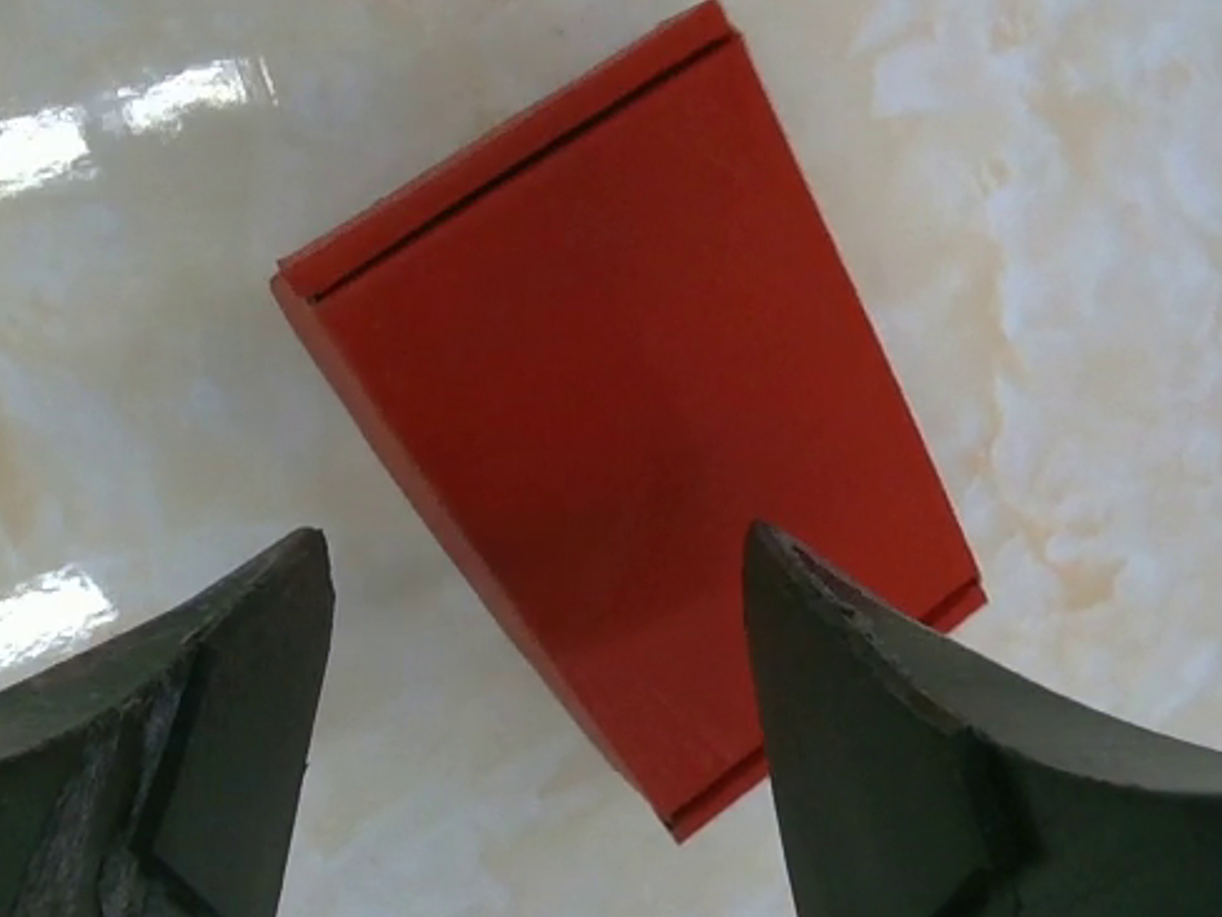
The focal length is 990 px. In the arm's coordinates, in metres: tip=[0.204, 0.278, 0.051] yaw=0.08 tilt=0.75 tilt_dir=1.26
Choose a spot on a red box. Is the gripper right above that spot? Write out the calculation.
Red box: at (599, 341)
Where the gripper would land: (518, 533)
Gap right in the image ≈ 0.012 m
Gap up in the image ≈ 0.030 m
Image right, in the arm's axes = (cos(yaw), sin(yaw)) = (cos(0.08), sin(0.08)) = (0.997, 0.080)
Image up, in the arm's axes = (-sin(yaw), cos(yaw)) = (-0.080, 0.997)
Move = gap right × image right + gap up × image up = 0.012 × (0.997, 0.080) + 0.030 × (-0.080, 0.997) = (0.010, 0.031) m
Target = tip + move = (0.204, 0.278) + (0.010, 0.031) = (0.214, 0.309) m
Distance to move = √(0.010² + 0.031²) = 0.033 m
Lined up (within 0.02 m)? 0.033 ≥ 0.02, so no
